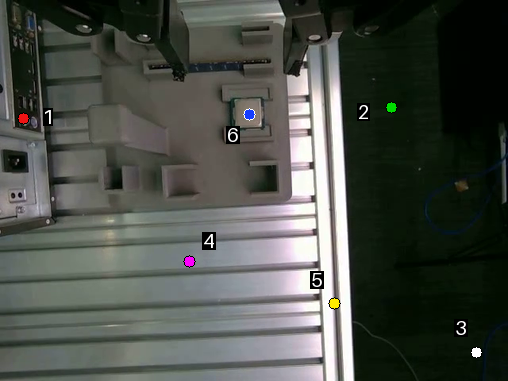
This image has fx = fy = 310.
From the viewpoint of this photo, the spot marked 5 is 15.2 in away.
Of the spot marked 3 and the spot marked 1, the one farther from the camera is the spot marked 3.
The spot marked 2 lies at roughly 47.2 in from the camera.
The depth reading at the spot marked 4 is 15.0 in.
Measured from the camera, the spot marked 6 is 13.9 in away.
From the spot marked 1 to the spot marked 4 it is 9.6 in.
